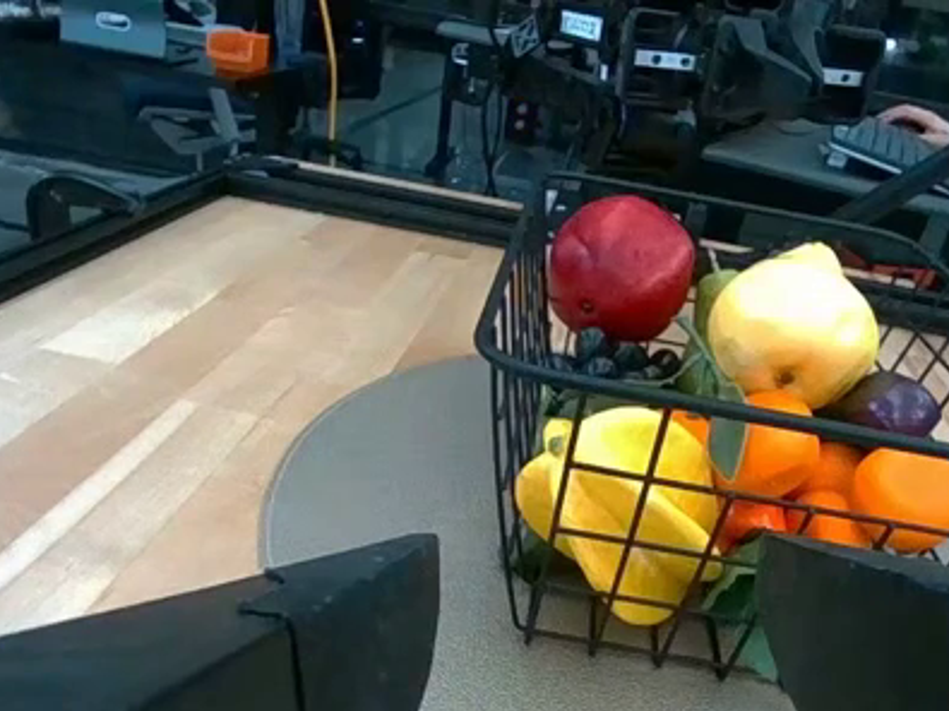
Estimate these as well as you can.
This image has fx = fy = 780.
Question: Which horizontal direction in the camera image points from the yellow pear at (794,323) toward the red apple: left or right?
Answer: Left

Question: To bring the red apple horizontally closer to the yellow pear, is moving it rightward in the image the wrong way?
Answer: No

